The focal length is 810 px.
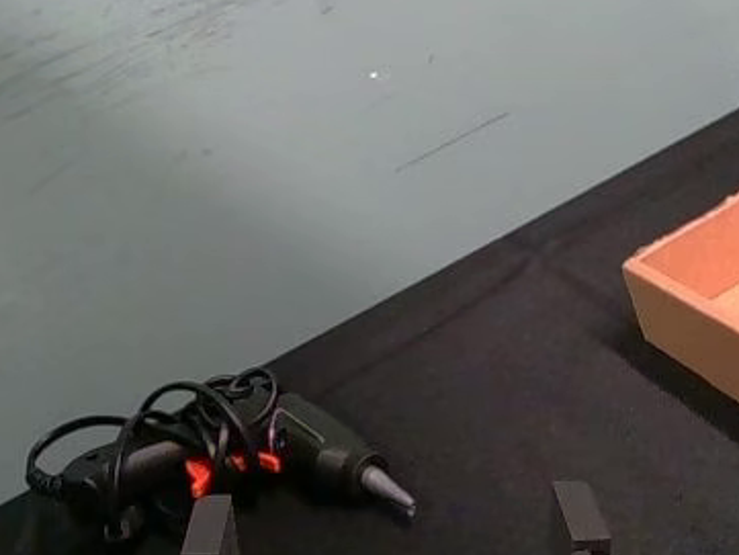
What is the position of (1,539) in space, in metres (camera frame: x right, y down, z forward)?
(-0.174, 0.123, 0.391)

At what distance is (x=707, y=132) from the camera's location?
1.549 ft

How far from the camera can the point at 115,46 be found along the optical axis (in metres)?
0.609

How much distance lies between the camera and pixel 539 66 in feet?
2.390

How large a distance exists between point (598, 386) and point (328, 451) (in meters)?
0.113

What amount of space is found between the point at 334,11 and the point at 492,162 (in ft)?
0.685

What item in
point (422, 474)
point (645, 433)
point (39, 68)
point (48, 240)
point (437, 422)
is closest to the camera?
point (645, 433)

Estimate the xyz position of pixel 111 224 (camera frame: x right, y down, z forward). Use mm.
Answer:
(-213, -44, 663)

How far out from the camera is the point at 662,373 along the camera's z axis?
329 millimetres

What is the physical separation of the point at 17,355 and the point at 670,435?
1.831 ft

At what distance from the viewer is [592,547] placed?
15.9cm

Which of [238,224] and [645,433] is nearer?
[645,433]

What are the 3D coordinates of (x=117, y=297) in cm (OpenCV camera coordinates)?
(-21.5, 1.7, 69.0)

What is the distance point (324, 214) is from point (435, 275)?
0.285m

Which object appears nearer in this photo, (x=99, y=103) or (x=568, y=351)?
(x=568, y=351)

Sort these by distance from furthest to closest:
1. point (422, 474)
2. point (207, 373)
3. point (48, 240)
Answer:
point (207, 373)
point (48, 240)
point (422, 474)

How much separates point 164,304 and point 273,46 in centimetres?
24.2

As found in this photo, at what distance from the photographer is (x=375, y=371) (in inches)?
15.69

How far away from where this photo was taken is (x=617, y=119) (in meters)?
0.777

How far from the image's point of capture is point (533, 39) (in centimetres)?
71.6

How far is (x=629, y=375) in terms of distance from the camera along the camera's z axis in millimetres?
334

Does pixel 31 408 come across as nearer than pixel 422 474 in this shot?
No

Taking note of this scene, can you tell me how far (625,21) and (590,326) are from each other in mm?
473
